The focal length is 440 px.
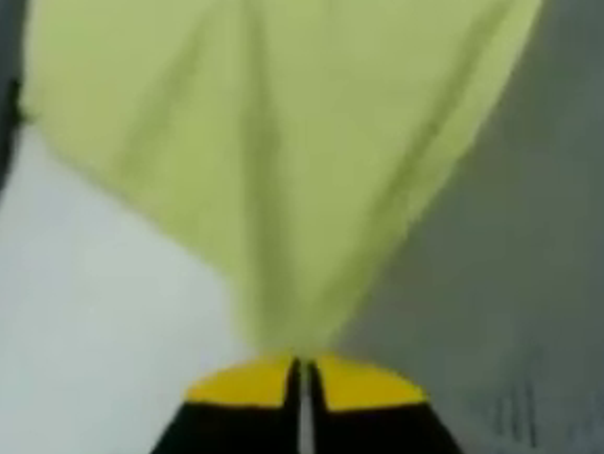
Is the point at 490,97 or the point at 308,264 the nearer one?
the point at 308,264

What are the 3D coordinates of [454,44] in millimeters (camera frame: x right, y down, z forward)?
(94, -109, 245)

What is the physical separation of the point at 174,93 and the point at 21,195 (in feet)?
0.35

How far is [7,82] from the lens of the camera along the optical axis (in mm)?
242

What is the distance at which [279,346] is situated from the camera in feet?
0.63

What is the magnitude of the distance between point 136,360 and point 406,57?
219mm

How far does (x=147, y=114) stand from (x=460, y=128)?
173 millimetres

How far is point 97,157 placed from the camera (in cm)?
22.3

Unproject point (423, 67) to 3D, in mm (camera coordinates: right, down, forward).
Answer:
(71, -91, 240)

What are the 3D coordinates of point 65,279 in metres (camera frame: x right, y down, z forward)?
(-0.119, 0.029, 0.203)

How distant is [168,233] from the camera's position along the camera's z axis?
0.21 m

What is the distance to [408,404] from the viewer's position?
0.09 m

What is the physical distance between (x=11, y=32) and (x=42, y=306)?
0.21 metres

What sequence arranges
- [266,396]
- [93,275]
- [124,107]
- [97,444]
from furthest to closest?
[124,107], [93,275], [97,444], [266,396]

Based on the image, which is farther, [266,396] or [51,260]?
[51,260]

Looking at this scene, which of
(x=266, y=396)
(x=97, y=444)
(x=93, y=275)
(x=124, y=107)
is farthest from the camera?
(x=124, y=107)

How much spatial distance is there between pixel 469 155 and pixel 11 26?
1.098 ft

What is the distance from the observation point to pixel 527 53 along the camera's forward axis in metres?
0.24

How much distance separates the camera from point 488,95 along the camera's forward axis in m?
0.23

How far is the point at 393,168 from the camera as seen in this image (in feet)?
0.70

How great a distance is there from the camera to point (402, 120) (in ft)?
0.74

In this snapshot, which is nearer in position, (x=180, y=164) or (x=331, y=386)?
(x=331, y=386)

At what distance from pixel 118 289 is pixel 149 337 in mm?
29
